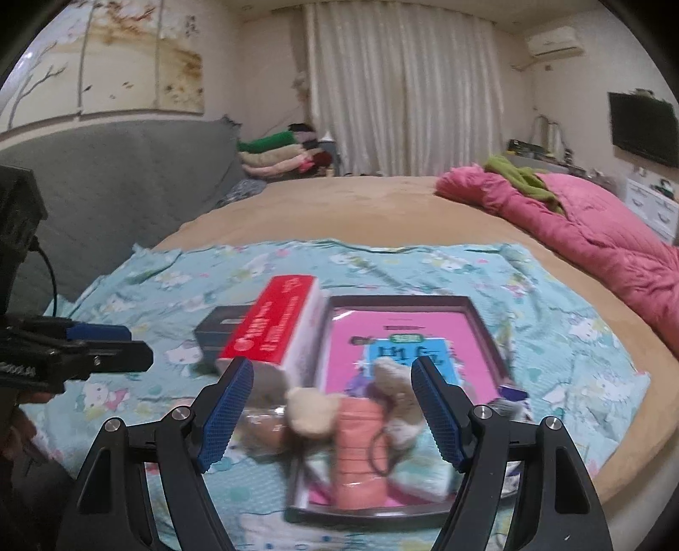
depth to the spot at pixel column 330, row 332 ... 36.6 centimeters
depth at the spot at pixel column 486, row 396 ... 25.0 centimeters
camera depth of the spot at pixel column 352, row 136 ... 244.6 centimeters
direct distance the spot at pixel column 352, row 136–the spot at pixel column 409, row 276 ... 251.8 centimeters
